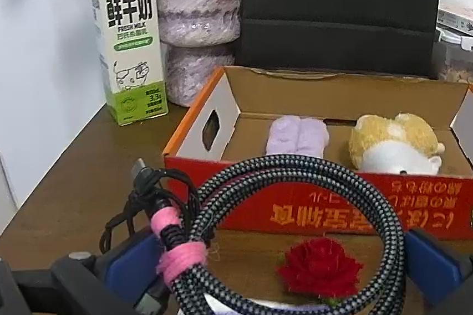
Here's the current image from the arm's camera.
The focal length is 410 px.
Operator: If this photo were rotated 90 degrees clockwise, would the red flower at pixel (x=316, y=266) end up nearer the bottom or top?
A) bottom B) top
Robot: A) bottom
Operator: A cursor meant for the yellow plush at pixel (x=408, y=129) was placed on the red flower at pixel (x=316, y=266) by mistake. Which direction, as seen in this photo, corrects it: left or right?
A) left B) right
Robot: B) right
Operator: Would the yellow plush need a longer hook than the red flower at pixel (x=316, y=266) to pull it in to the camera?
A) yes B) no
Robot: A) yes
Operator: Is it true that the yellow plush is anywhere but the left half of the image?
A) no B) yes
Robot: B) yes
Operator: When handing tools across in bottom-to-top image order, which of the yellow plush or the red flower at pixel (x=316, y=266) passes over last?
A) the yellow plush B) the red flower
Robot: A) the yellow plush
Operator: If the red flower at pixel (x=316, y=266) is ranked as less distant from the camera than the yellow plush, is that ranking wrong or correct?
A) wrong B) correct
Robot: B) correct
